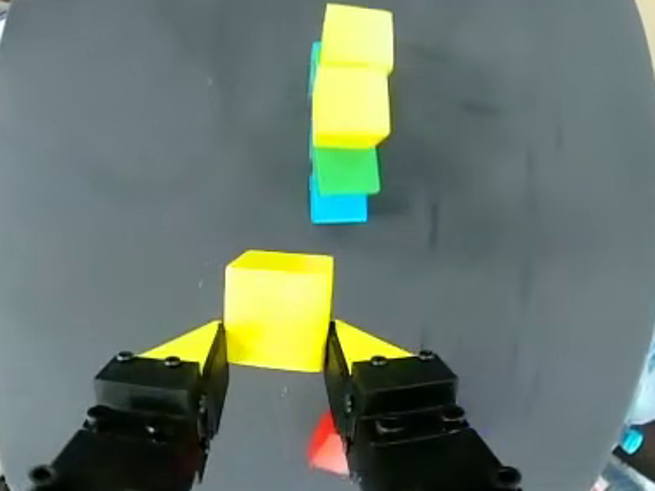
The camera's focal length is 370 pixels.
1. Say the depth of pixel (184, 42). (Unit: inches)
Pixel (184, 42) sits about 8.5 in away.
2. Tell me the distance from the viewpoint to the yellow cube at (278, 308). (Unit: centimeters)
About 9.9 cm from the camera.
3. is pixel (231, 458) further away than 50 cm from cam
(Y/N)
N
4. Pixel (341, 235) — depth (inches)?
The camera is 9.4 in from pixel (341, 235).
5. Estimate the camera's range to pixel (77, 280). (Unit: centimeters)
It's 22.4 cm away.
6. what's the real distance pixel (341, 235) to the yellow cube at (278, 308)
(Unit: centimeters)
14.4 cm or so.
